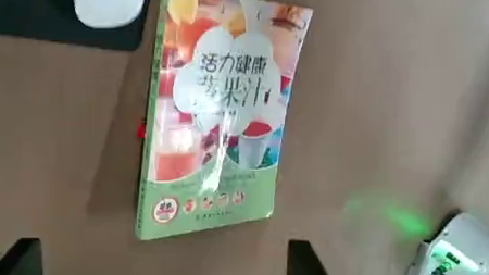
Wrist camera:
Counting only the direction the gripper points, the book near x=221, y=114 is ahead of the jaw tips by 275 millimeters.
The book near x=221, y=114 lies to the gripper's right.
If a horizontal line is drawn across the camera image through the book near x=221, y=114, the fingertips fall below it.
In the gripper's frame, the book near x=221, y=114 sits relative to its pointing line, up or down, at 11 millimeters up.
